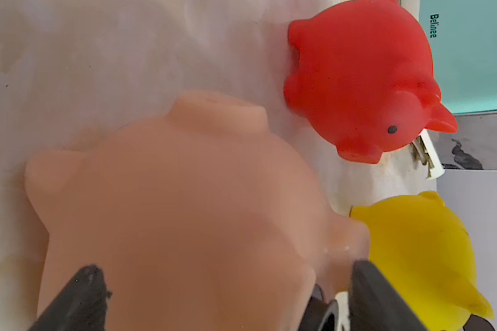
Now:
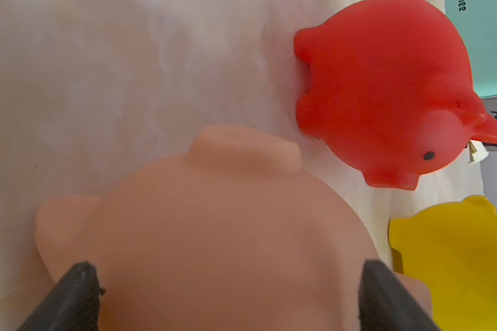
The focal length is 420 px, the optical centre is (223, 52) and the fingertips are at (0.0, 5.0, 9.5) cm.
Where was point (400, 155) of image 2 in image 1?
[367, 128]
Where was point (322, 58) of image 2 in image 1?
[310, 43]
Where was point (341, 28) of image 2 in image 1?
[328, 20]
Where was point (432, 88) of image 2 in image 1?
[399, 72]
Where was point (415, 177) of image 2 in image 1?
[379, 150]
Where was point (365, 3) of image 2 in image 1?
[349, 2]
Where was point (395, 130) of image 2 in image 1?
[365, 106]
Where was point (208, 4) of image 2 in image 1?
out of view
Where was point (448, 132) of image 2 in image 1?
[409, 111]
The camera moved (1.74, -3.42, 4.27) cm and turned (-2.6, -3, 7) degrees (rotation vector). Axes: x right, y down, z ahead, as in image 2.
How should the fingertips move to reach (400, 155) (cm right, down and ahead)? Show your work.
Same point in image 1: (367, 128)
Lens distortion: small
With the camera's turn undone = (367, 128) rotated by (2.6, 3, -7) degrees = (398, 90)
Shift in y = 90 - 155 = -65 px
Pixels from centre = 90 - 52 = 38 px
Depth = (focal length * move down - pixels from centre * move ahead) / shift = (420 * (-3.42) - 38 * 4.27) / (-65) = (-1436.4 - 162.26) / (-65) = -1598.66 / (-65) = 24.6 cm
Right of the camera: about 10.4 cm
Down from the camera: about 5.7 cm
Offset = (right, down, depth) - fingertips = (10.4, 5.7, 24.6) - (0.0, 5.0, 9.5) = (10.4, 0.7, 15.1) cm
Would the fingertips close on that exact spot? no
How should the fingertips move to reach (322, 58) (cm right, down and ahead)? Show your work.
Same point in image 1: (310, 43)
Lens distortion: small
With the camera's turn undone = (310, 43) rotated by (2.6, 3, -7) degrees = (330, 12)
Shift in y = 12 - 58 = -46 px
Pixels from centre = 12 - 52 = -40 px
Depth = (focal length * move down - pixels from centre * move ahead) / shift = (420 * (-3.42) - (-40) * 4.27) / (-46) = (-1436.4 - (-170.8)) / (-46) = -1265.6 / (-46) = 27.5 cm
Right of the camera = (x - centre x) * depth / focal length = (322 - 223) * 27.5 / 420 = 6.5 cm
Down from the camera = (y - centre y) * depth / focal length = (58 - 52) * 27.5 / 420 = 0.4 cm
Offset = (right, down, depth) - fingertips = (6.5, 0.4, 27.5) - (0.0, 5.0, 9.5) = (6.5, -4.6, 18.0) cm
Would the fingertips close on that exact spot? no
